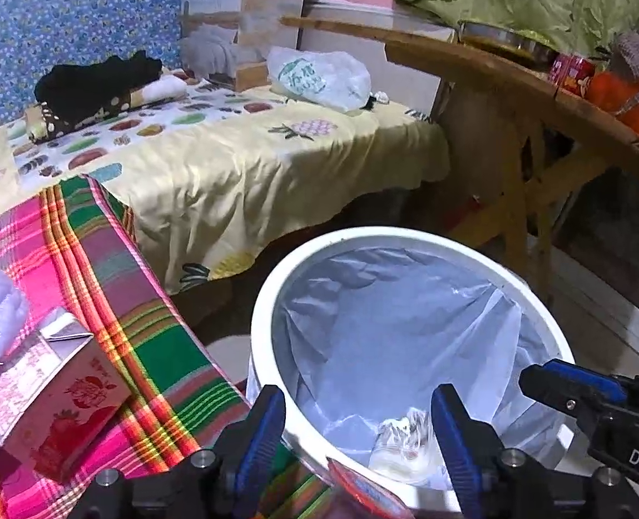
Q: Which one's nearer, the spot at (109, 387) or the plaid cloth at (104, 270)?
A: the spot at (109, 387)
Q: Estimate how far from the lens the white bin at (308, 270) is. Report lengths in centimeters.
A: 26.6cm
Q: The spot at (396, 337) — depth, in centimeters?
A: 32.7cm
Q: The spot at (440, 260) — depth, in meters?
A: 0.305m
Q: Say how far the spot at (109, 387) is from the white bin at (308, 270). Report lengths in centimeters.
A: 16.9cm
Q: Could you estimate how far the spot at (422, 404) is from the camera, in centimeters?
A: 31.8cm
